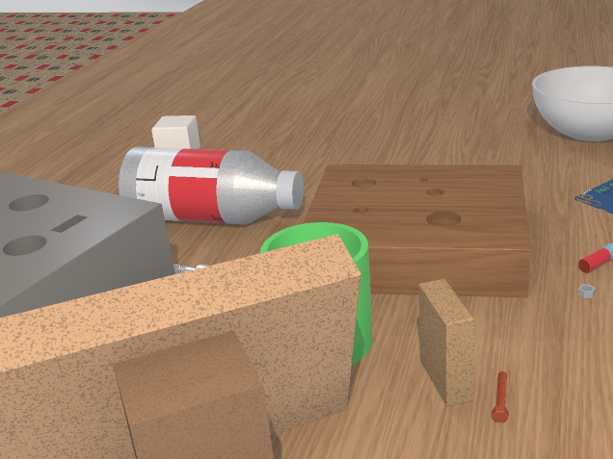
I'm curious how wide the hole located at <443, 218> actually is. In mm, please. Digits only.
25

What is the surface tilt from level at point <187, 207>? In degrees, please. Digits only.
79

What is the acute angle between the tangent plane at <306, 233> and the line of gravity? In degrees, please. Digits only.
0

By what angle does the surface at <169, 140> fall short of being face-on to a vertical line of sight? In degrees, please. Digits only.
90

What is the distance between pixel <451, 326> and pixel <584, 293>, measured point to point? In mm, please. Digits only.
149

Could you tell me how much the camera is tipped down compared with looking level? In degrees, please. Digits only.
27

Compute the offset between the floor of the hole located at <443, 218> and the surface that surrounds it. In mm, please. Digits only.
7

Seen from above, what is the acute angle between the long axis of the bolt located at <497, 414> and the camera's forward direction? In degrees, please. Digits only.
17

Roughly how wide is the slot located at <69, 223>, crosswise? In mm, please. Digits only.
10

